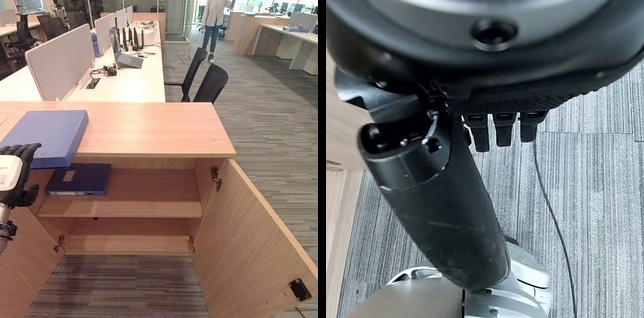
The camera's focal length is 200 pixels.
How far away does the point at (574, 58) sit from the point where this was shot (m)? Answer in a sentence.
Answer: In camera coordinates, the point at (574, 58) has a depth of 0.047 metres.
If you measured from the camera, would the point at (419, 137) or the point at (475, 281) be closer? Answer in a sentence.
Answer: Looking at the point at (419, 137) and the point at (475, 281), what sits nearer the lens is the point at (419, 137).
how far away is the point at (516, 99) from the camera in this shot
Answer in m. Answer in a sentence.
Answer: In this image, the depth of the point at (516, 99) is roughly 0.064 metres.
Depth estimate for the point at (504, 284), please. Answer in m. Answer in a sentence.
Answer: The point at (504, 284) lies at roughly 0.142 metres from the camera.
